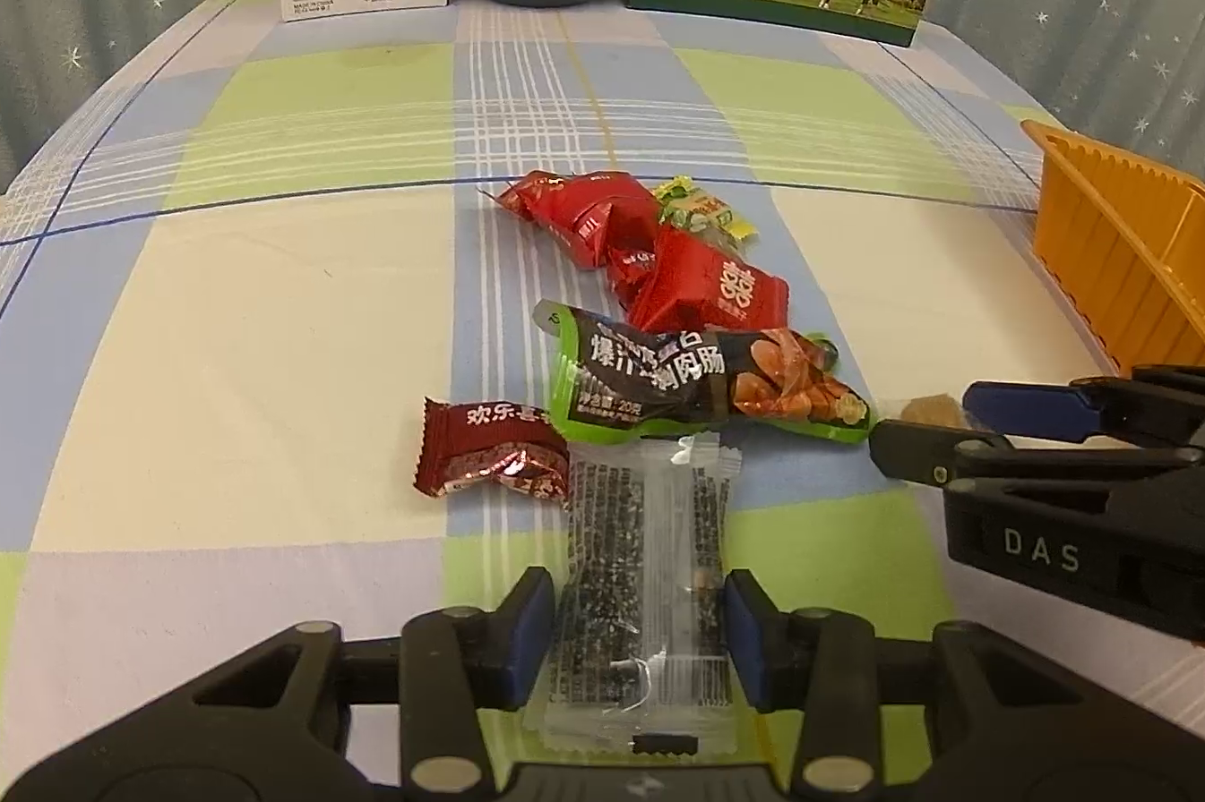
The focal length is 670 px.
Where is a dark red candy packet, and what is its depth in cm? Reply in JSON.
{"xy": [603, 212], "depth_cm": 23.1}
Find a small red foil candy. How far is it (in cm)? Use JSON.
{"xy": [503, 442], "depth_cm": 18.4}
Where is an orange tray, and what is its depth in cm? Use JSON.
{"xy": [1170, 281], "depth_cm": 21.7}
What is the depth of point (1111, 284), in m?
0.263
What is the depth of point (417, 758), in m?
0.062
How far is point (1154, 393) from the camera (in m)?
0.161
